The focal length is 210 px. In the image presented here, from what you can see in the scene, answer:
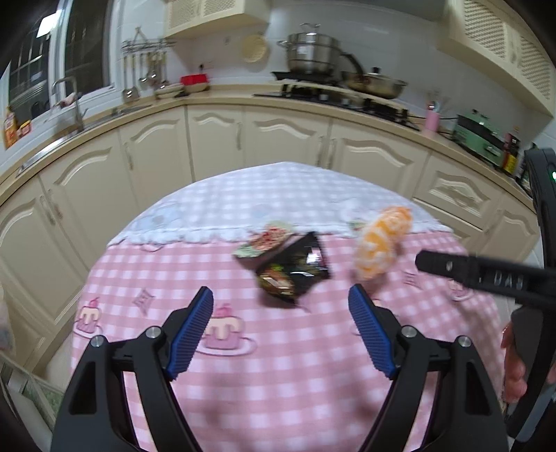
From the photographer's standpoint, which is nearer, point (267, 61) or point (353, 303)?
point (353, 303)

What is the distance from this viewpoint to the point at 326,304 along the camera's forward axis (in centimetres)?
19.8

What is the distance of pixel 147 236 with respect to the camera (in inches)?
9.67

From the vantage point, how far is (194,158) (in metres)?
1.143

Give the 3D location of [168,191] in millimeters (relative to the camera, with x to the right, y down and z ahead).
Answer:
(-647, -240, 1110)

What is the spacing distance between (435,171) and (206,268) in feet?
2.771

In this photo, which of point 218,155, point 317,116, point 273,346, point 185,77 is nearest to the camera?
point 273,346

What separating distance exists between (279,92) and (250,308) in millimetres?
1124

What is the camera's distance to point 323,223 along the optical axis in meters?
0.290

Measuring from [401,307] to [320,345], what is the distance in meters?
0.102

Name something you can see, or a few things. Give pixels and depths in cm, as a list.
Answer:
- pink check cloth (278,382): 13.9 cm

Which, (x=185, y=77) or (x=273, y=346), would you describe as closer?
(x=273, y=346)

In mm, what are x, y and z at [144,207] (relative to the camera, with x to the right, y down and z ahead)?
(-725, -136, 979)

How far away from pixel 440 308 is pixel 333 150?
0.745 metres

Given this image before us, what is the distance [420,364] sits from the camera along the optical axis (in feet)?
0.171

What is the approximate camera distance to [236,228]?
0.269 m

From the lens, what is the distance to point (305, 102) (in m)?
0.743

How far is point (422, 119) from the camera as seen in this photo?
89.0 cm
